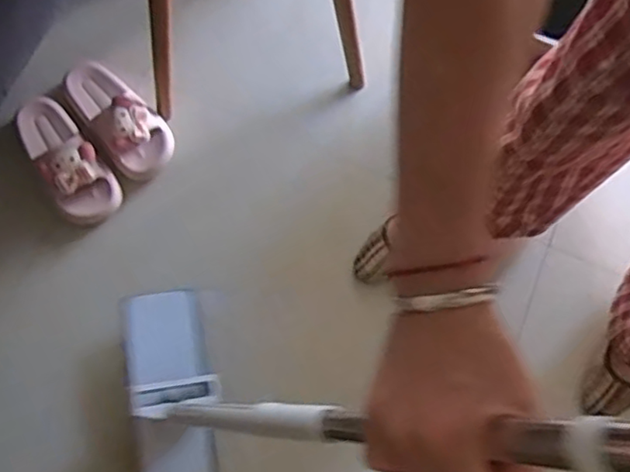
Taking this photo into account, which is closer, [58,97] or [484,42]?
[484,42]

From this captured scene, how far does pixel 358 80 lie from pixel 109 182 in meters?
0.481

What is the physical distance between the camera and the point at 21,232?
1.032 m

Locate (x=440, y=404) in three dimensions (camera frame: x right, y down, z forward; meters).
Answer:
(0.060, 0.081, 0.298)

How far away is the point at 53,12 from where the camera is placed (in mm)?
1068

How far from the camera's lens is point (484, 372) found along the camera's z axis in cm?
30.4

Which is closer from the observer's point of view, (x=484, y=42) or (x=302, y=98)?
(x=484, y=42)

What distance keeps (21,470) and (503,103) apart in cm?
101.6

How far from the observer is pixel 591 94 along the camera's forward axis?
0.560m

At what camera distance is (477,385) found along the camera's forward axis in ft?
0.986

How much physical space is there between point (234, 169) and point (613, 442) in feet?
3.027

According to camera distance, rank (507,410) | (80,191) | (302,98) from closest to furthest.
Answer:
1. (507,410)
2. (80,191)
3. (302,98)

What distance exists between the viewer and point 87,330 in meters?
1.078

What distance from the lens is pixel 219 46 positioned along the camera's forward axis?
39.91 inches

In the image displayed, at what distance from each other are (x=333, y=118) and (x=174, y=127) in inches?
11.28

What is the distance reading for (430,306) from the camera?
0.320 meters

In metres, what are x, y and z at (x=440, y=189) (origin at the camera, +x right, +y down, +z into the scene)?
(0.065, -0.024, 0.320)

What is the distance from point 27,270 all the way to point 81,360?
182 mm

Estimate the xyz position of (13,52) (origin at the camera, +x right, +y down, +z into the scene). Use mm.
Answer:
(-493, -301, 1013)

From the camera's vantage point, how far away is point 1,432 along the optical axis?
1007mm

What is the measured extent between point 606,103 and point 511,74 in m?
0.312

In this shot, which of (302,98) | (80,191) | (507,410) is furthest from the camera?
(302,98)
